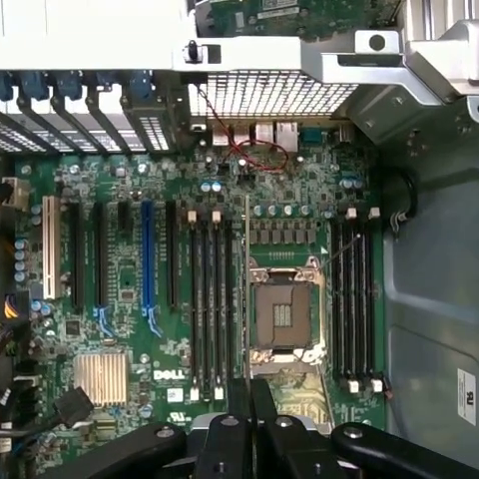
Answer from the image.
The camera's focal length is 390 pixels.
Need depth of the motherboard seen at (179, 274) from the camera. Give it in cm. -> 34.4 cm
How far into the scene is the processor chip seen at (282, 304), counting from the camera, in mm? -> 346 mm
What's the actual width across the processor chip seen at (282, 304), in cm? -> 4.8 cm
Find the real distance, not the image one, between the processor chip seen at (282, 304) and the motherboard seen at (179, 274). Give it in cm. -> 9.5 cm
